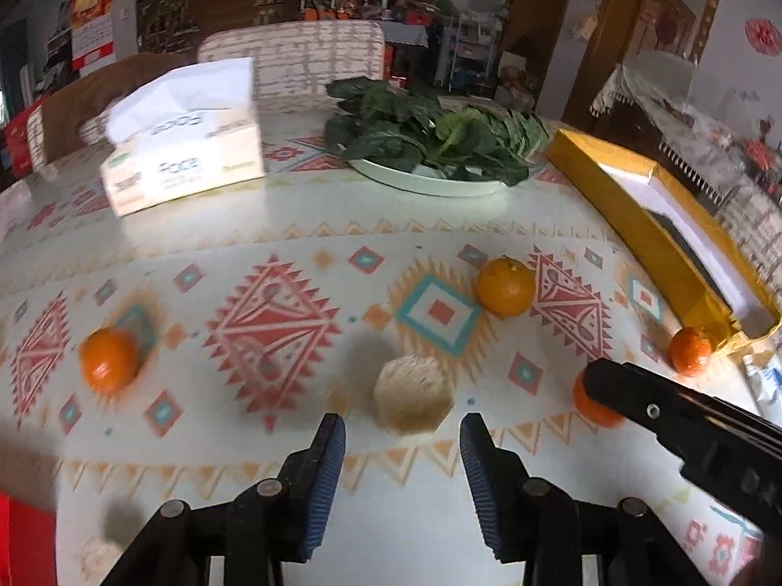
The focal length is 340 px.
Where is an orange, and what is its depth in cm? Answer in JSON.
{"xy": [504, 287], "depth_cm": 16.7}
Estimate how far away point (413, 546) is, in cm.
11.3
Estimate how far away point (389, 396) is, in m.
0.129
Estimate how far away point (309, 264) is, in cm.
19.0
